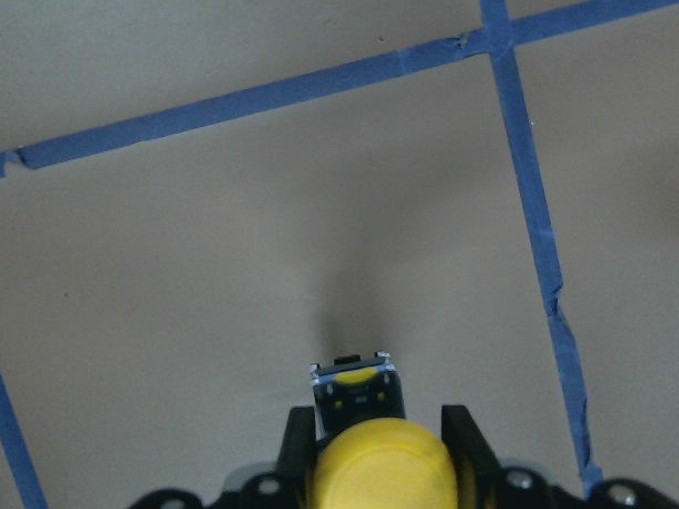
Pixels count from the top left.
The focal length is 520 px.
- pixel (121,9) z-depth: 20 centimeters
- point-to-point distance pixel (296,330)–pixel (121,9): 15 centimeters
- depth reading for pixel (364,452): 14 centimeters
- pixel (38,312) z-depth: 22 centimeters
